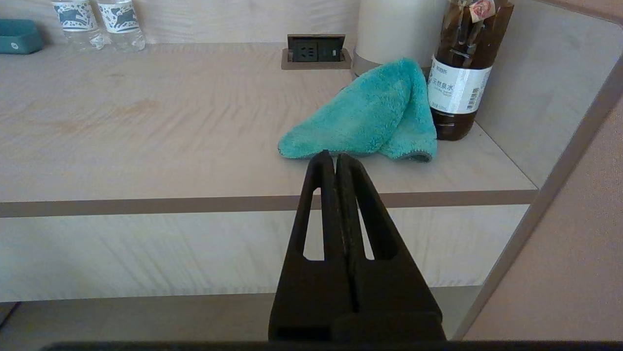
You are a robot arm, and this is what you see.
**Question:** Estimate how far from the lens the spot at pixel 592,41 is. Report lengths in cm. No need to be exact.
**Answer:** Looking through the camera, the spot at pixel 592,41 is about 25 centimeters away.

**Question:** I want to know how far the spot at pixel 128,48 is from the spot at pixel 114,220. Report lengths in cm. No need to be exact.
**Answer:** Between the spot at pixel 128,48 and the spot at pixel 114,220, the distance is 49 centimeters.

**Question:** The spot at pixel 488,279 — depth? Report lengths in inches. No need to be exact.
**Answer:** The spot at pixel 488,279 appears at a camera distance of 15 inches.

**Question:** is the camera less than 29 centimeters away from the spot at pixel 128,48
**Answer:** No

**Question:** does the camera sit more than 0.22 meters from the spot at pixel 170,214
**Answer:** Yes

